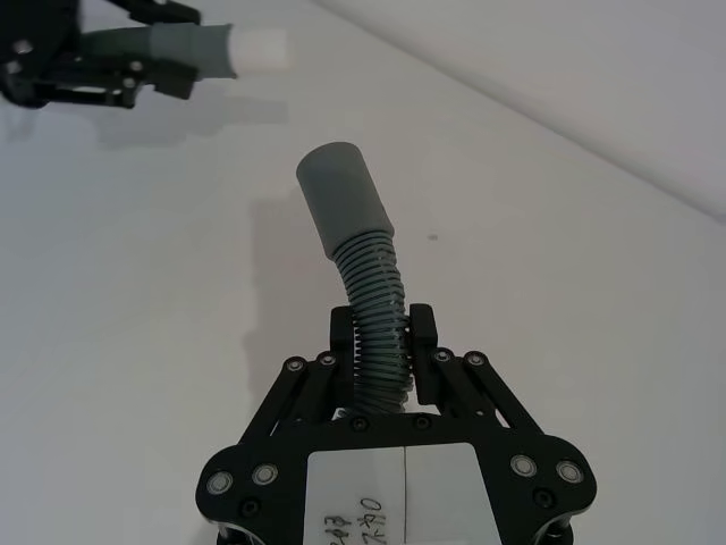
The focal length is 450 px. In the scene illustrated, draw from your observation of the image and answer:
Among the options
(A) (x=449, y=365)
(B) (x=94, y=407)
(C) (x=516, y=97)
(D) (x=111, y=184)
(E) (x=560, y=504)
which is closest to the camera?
(E) (x=560, y=504)

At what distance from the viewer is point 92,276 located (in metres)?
0.25

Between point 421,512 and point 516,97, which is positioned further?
point 516,97

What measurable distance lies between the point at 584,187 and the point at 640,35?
0.10m

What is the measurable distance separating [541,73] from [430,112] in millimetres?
90

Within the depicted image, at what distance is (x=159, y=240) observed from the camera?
0.26 meters

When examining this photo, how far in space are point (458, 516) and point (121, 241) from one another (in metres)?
0.24

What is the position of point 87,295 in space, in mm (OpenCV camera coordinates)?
(-154, 13, 245)

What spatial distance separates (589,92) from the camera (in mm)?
325

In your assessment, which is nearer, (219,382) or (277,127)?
(219,382)

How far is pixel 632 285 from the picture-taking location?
281 millimetres

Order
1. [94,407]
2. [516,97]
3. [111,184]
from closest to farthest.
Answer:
[94,407] < [111,184] < [516,97]

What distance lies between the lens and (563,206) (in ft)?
0.98

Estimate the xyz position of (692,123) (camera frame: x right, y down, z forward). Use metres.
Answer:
(0.230, -0.105, 0.310)

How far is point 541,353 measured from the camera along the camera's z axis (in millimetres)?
256

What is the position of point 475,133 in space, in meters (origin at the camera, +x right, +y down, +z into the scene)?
(0.079, -0.099, 0.318)

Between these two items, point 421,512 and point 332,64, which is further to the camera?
point 332,64

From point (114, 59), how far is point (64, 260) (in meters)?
0.12

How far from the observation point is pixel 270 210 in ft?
0.91

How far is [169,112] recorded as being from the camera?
298 mm

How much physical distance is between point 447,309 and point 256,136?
16.9 cm

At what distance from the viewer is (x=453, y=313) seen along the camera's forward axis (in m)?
0.26

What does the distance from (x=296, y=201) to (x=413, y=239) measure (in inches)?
3.04
